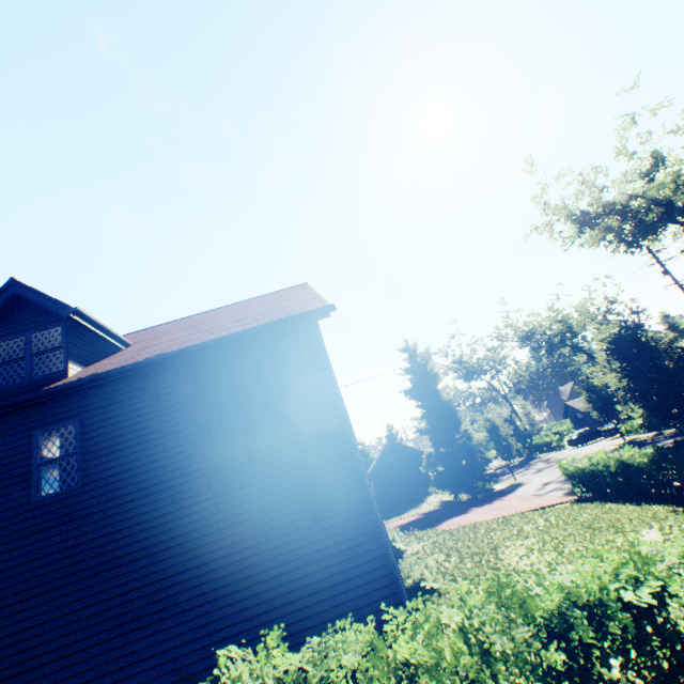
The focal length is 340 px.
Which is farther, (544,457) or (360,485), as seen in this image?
(544,457)

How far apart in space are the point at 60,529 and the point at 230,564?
376 cm

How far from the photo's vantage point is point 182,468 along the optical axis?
7707 millimetres

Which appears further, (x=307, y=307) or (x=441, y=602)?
(x=307, y=307)

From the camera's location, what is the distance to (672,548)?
13.9 feet

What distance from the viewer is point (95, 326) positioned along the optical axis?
962 centimetres

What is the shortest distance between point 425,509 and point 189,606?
24.7 metres

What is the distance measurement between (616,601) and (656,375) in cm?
1467

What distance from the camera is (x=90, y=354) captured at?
9.95 m

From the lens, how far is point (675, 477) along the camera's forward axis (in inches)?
507

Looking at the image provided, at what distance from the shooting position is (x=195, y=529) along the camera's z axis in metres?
7.22

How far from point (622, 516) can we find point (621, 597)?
10946mm

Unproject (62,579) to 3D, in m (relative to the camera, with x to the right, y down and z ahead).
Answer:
(-5.64, 4.80, 6.91)

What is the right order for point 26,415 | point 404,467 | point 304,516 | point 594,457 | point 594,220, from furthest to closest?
1. point 404,467
2. point 594,220
3. point 594,457
4. point 26,415
5. point 304,516

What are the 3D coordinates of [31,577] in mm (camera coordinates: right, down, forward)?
(-6291, 4775, 6930)

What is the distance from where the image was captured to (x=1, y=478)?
7.69 m

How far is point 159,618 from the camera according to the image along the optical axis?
261 inches

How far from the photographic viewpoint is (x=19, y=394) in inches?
329

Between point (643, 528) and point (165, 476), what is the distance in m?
12.7

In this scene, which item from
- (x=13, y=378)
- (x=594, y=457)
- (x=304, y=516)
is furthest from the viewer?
(x=594, y=457)

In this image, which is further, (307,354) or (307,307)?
(307,307)

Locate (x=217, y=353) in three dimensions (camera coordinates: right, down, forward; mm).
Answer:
(-3205, 289, 8805)

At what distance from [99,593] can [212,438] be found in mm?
3486
